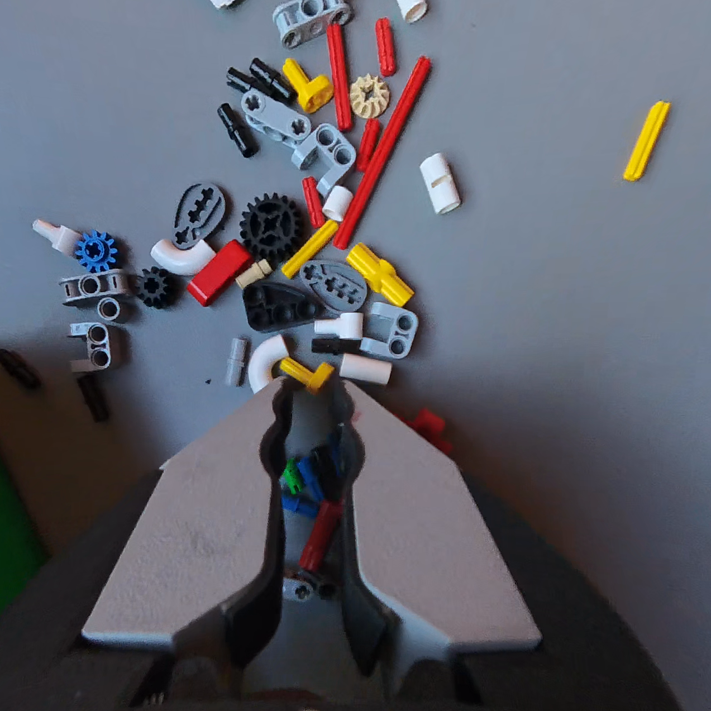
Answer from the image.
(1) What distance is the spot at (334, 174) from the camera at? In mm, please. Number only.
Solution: 152
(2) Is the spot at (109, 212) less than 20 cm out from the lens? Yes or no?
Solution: Yes
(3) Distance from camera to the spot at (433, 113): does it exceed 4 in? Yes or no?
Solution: Yes
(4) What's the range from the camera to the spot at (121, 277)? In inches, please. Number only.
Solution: 5.8
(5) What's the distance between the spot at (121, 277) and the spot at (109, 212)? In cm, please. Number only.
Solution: 2.5
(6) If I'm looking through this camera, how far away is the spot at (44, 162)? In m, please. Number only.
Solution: 0.155
